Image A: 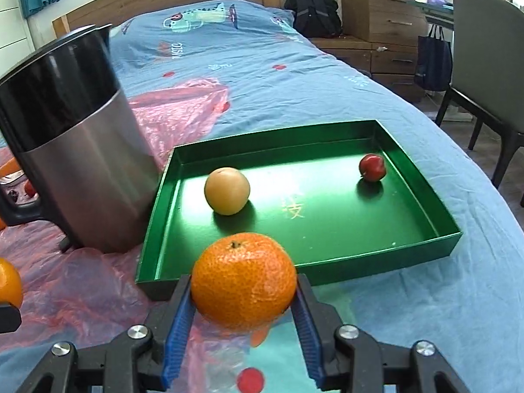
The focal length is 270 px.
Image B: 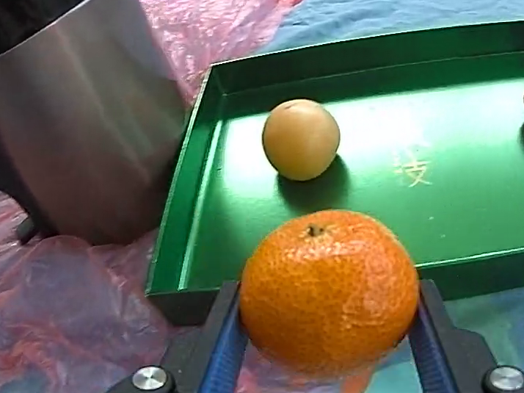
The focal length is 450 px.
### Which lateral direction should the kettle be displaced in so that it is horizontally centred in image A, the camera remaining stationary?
right

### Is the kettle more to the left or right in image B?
left

